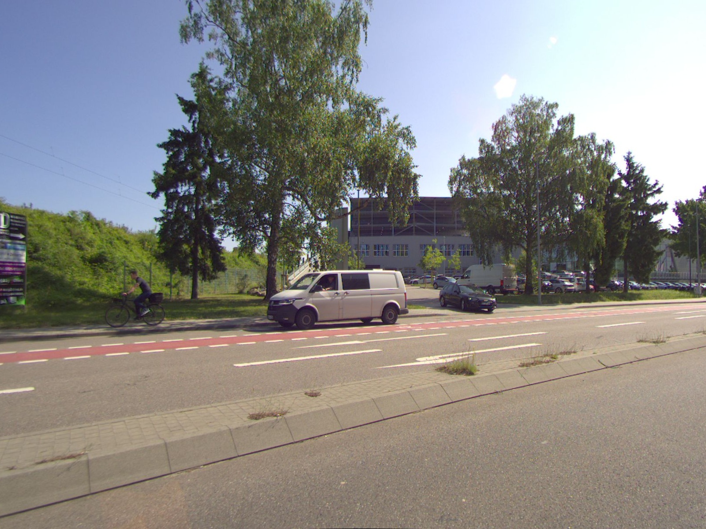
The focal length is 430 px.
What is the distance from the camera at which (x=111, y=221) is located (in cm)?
4069

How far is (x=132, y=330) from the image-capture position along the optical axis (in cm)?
1365

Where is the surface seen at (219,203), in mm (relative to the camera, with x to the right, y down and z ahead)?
(-7229, -3217, 23931)

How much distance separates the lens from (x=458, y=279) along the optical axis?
129 feet

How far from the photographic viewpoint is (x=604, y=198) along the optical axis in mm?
35159

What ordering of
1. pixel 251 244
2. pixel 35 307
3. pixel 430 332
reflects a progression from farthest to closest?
pixel 251 244 → pixel 35 307 → pixel 430 332

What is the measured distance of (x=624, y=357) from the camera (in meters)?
7.40

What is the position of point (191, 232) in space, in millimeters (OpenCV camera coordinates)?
(-9073, -1717, 24720)

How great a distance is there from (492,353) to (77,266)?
27.8 meters

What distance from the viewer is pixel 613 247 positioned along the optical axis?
3608 centimetres

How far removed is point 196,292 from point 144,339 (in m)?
17.1

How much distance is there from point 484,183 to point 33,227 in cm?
3260

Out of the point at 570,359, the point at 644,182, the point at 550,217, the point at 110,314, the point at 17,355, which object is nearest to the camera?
the point at 570,359

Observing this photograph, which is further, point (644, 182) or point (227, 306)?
point (644, 182)

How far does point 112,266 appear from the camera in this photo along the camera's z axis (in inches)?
1200

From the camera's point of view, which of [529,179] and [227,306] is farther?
[529,179]

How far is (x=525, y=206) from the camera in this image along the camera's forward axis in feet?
104

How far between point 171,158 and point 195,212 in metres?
3.72

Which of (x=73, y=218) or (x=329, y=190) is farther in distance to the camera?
(x=73, y=218)

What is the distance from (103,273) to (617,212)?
3945 centimetres

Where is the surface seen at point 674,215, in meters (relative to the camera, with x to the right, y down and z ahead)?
(45.82, -6.68, 60.62)

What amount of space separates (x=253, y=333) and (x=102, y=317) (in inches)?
284

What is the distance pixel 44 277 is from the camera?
2415cm
